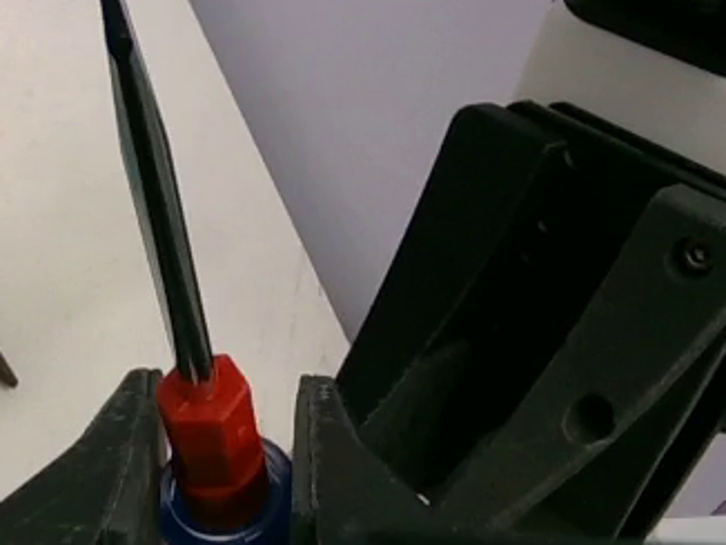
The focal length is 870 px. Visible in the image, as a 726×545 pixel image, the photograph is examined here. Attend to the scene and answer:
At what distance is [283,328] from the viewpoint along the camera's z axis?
701mm

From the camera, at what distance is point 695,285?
0.508 feet

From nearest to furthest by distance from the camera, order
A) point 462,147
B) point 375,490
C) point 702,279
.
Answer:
point 375,490
point 702,279
point 462,147

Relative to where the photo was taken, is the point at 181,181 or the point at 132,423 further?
the point at 181,181

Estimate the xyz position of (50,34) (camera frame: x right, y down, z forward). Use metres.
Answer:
(-0.212, -0.162, 0.575)

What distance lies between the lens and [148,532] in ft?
0.27

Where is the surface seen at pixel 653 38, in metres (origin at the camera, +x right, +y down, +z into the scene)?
(0.054, -0.044, 0.171)

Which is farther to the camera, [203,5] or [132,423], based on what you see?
[203,5]

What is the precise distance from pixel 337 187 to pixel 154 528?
2.338 feet

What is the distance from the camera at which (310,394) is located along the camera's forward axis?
12.9 cm

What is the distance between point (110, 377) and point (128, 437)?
421 millimetres

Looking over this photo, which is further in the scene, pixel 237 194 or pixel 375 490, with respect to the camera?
pixel 237 194

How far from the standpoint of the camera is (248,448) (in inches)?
4.76

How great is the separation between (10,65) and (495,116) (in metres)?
0.44

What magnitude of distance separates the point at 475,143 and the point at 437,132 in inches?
23.10

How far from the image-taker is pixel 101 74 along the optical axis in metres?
0.61

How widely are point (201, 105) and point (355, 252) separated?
194 mm

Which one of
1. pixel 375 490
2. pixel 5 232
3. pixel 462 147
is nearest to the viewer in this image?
pixel 375 490

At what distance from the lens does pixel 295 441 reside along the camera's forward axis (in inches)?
4.39

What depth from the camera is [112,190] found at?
572 millimetres

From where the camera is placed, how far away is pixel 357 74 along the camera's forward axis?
0.76m

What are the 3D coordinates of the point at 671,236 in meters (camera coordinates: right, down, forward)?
(0.053, -0.006, 0.157)

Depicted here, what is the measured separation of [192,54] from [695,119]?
0.62 meters
